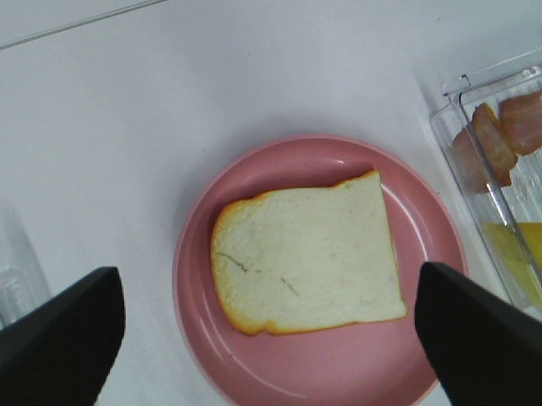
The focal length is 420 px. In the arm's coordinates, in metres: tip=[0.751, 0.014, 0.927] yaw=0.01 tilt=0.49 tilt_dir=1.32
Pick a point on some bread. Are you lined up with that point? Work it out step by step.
Bread: at (303, 258)
Going straight down, the gripper lands at: (230, 255)
Offset right in the picture ≈ 0.052 m
Offset up in the picture ≈ -0.002 m
Picture right, in the arm's axes = (cos(yaw), sin(yaw)) = (cos(0.01), sin(0.01)) = (1.000, 0.010)
Picture up, in the arm's axes = (-sin(yaw), cos(yaw)) = (-0.010, 1.000)
Move = offset right · picture right + offset up · picture up = 0.052 · (1.000, 0.010) + (-0.002) · (-0.010, 1.000) = (0.052, -0.001) m
Target = tip + move = (0.751, 0.014) + (0.052, -0.001) = (0.803, 0.013) m
Distance to move = √(0.052² + (-0.001)²) = 0.052 m
Lined up (within 0.02 m)? 0.052 ≥ 0.02, so no
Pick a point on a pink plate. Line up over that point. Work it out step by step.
Pink plate: at (373, 364)
Going straight down, the gripper lands at: (230, 255)
Offset right in the picture ≈ 0.109 m
Offset up in the picture ≈ -0.079 m
Picture right, in the arm's axes = (cos(yaw), sin(yaw)) = (cos(0.01), sin(0.01)) = (1.000, 0.010)
Picture up, in the arm's axes = (-sin(yaw), cos(yaw)) = (-0.010, 1.000)
Move = offset right · picture right + offset up · picture up = 0.109 · (1.000, 0.010) + (-0.079) · (-0.010, 1.000) = (0.110, -0.078) m
Target = tip + move = (0.751, 0.014) + (0.110, -0.078) = (0.861, -0.064) m
Distance to move = √(0.110² + (-0.078)²) = 0.135 m
Lined up before moving (within 0.02 m)? 0.135 ≥ 0.02, so no
